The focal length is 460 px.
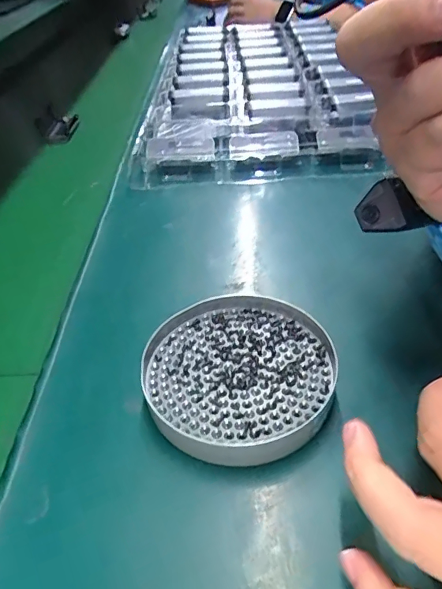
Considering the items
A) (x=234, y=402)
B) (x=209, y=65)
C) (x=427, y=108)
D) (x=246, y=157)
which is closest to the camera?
(x=427, y=108)

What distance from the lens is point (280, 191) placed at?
1.588ft

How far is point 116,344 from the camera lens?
342 millimetres

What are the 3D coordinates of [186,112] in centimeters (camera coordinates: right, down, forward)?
(-4.1, -22.0, 55.2)

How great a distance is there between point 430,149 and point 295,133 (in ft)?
1.040

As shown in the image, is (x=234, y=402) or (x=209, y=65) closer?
(x=234, y=402)

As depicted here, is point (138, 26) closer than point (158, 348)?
No

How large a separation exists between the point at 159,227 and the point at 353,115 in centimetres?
24.8

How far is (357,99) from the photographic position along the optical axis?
507 millimetres

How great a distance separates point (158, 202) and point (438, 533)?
0.388 m

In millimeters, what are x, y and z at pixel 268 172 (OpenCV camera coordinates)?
(50, -130, 489)

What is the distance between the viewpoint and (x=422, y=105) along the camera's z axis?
0.608 feet

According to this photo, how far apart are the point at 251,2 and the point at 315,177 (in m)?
0.768

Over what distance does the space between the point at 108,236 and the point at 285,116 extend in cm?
23.9

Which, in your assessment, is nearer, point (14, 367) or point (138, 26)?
point (14, 367)

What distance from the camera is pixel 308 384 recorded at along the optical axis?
0.268m

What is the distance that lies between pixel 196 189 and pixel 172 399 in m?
0.277

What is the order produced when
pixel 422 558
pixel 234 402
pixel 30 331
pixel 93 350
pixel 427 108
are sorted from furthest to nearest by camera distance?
pixel 30 331 > pixel 93 350 > pixel 234 402 > pixel 427 108 > pixel 422 558

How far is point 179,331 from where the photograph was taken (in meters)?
0.309

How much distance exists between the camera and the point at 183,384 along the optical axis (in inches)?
10.81

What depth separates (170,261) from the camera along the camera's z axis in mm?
440

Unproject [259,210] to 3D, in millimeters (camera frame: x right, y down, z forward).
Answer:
(40, -88, 480)

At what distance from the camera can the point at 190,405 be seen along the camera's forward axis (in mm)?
263
